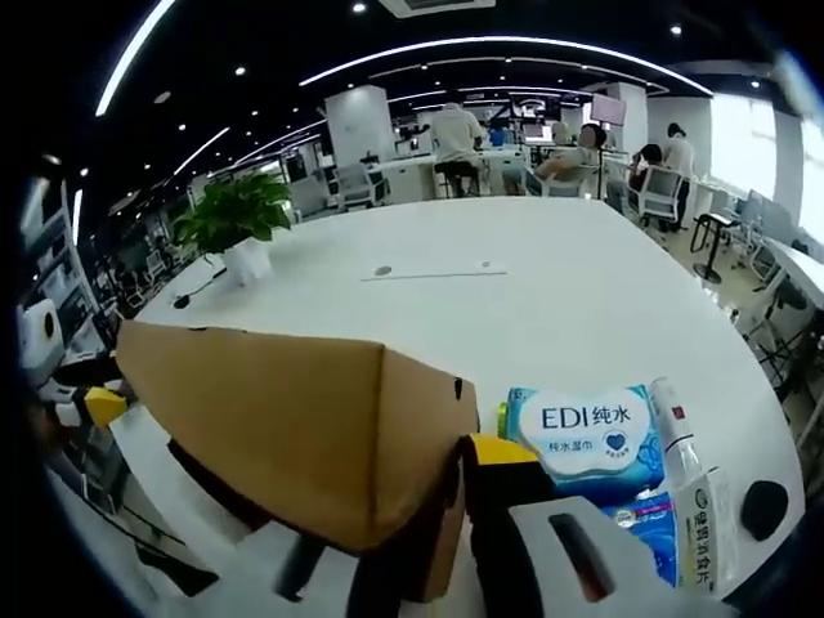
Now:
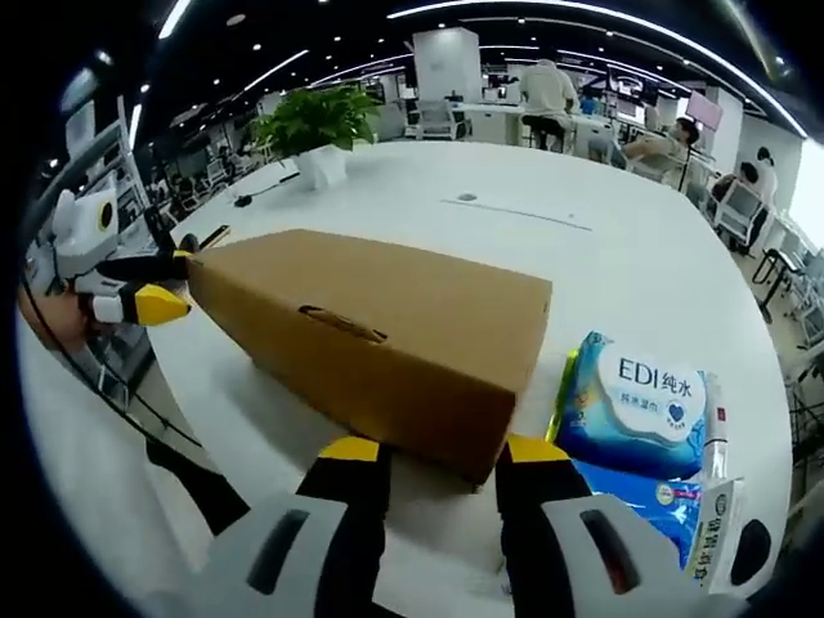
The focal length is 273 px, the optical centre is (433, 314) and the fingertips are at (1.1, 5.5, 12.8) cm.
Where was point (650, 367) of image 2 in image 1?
[577, 408]
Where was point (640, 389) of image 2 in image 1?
[569, 433]
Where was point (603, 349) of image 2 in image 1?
[524, 404]
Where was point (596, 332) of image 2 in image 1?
[517, 387]
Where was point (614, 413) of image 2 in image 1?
[546, 464]
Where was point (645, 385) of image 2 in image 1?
[574, 427]
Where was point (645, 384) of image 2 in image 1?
[574, 426]
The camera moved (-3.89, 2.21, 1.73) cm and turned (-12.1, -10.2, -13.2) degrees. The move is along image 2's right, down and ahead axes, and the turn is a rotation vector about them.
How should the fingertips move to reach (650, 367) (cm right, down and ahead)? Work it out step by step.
Same point in image 1: (577, 408)
Lens distortion: too large to triangulate
Estimated depth ≈ 15.9 cm
Right of the camera ≈ 16.9 cm
Down from the camera ≈ 4.1 cm
Offset = (right, down, depth) - fingertips = (16.9, 4.1, 15.9) - (1.1, 5.5, 12.8) = (15.8, -1.4, 3.1) cm
Would the fingertips close on that exact spot? no
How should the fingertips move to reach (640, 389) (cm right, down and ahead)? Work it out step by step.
Same point in image 1: (569, 433)
Lens distortion: too large to triangulate
Estimated depth ≈ 15.0 cm
Right of the camera ≈ 15.1 cm
Down from the camera ≈ 5.5 cm
Offset = (right, down, depth) - fingertips = (15.1, 5.5, 15.0) - (1.1, 5.5, 12.8) = (14.0, 0.0, 2.2) cm
Would the fingertips close on that exact spot? no
